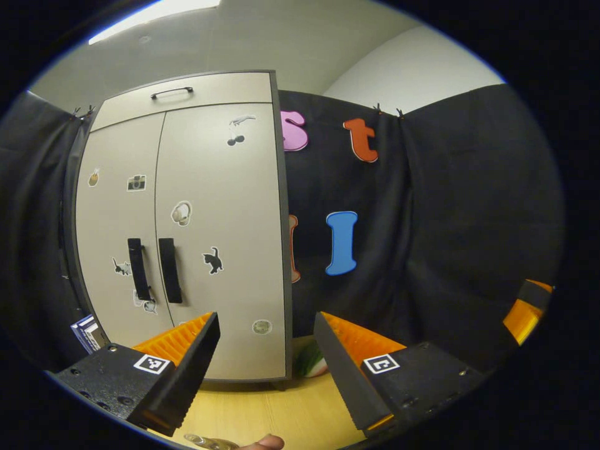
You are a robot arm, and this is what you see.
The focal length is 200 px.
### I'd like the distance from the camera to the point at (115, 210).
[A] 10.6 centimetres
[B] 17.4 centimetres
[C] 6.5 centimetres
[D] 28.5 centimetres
[D] 28.5 centimetres

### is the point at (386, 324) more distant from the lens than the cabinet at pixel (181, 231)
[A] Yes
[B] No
[A] Yes

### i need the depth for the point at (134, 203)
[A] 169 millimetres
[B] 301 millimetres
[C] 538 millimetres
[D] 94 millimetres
[B] 301 millimetres

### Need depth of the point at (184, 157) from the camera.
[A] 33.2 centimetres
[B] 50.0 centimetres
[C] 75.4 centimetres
[A] 33.2 centimetres

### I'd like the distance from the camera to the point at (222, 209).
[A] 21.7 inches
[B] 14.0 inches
[B] 14.0 inches

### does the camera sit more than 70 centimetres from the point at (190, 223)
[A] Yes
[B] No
[B] No

